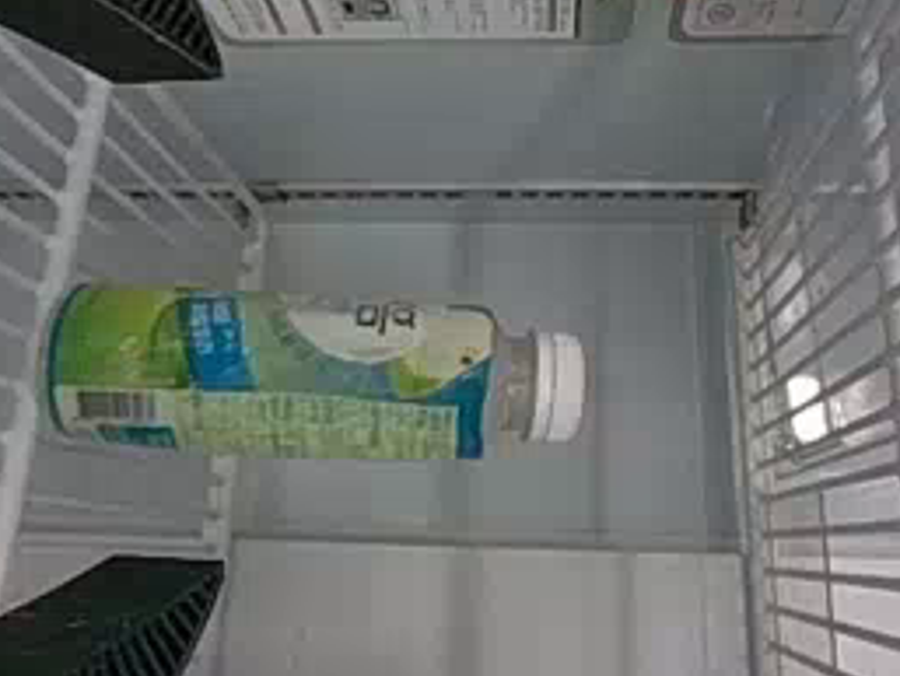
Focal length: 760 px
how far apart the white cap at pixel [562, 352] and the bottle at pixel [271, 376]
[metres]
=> around 0.098 m
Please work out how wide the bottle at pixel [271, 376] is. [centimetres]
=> around 5.4 cm
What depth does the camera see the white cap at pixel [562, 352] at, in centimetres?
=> around 26.4 cm
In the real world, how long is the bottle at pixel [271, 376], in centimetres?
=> around 17.7 cm
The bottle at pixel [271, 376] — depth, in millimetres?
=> around 249 mm
